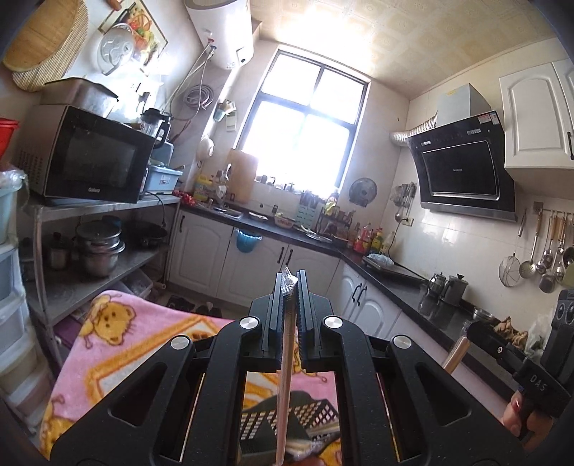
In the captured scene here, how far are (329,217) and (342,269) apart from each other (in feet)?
2.130

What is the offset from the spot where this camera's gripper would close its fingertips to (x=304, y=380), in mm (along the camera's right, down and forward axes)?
(46, 353, 339)

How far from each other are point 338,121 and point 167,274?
2219 millimetres

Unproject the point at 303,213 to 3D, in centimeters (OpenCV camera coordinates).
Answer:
(15.9, -14.6, 210.8)

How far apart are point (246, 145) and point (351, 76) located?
1524 millimetres

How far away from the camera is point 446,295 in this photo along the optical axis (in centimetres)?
96.9

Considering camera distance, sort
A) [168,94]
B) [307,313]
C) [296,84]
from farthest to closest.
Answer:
1. [296,84]
2. [168,94]
3. [307,313]

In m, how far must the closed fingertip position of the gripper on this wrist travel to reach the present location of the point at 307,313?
0.048

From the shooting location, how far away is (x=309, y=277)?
1.640 meters

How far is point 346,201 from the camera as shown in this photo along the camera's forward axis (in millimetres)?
2148

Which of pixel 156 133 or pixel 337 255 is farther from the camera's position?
pixel 337 255

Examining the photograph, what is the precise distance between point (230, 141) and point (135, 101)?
1096mm

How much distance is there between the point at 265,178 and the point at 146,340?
1855 millimetres

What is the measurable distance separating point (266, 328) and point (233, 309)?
1711 millimetres

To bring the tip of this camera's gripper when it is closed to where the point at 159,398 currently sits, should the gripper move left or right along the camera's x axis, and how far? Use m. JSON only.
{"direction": "left", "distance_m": 0.035}

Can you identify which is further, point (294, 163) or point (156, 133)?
point (294, 163)

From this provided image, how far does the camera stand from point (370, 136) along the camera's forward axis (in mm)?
2114

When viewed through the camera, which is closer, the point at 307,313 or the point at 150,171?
the point at 307,313

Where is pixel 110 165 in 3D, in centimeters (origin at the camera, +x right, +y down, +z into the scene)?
(-56.9, -20.4, 52.6)

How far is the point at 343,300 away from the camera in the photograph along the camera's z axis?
1406 mm

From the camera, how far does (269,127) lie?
2.103 meters

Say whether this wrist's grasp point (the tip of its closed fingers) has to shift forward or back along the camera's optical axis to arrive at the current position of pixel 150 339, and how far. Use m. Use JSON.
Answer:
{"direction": "forward", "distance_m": 0.285}

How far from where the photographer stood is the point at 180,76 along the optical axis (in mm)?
1275

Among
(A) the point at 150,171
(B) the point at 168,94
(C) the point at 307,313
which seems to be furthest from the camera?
(B) the point at 168,94

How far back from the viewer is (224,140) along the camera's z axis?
195.0 cm

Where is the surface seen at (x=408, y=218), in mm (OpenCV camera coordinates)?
(1090, -89, 1777)

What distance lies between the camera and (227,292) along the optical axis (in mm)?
1606
